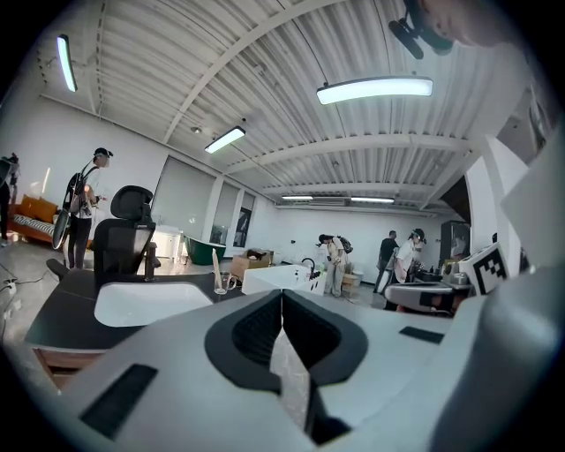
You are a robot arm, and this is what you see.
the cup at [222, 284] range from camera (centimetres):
58.8
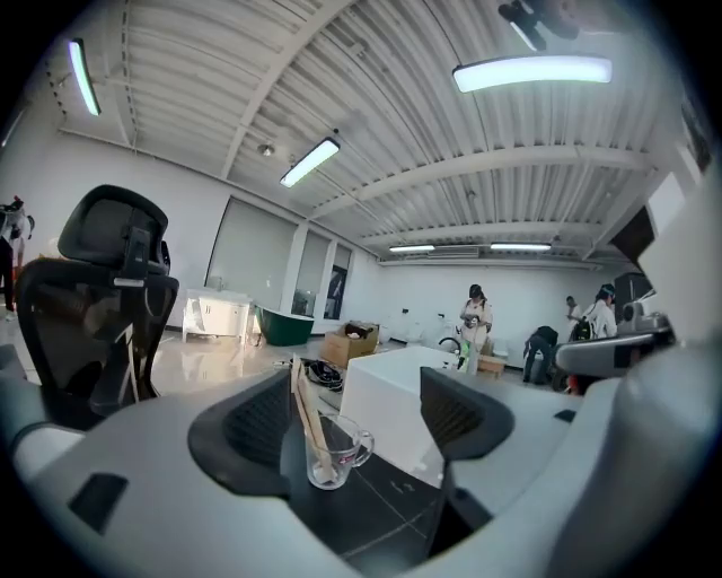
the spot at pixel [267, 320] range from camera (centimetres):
265.5
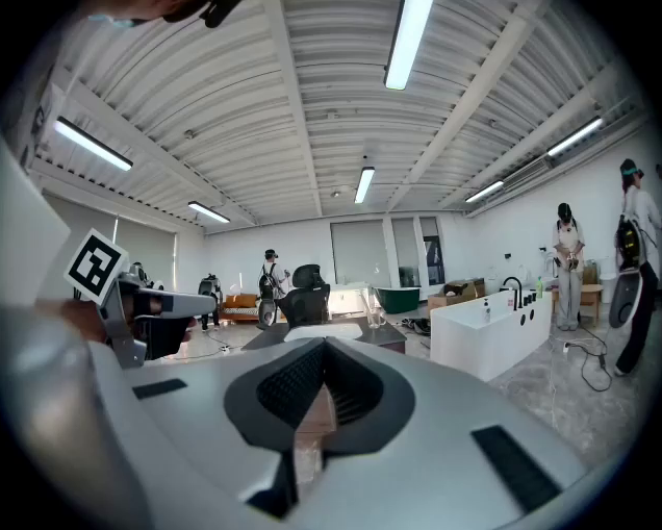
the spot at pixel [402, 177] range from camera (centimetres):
284.5
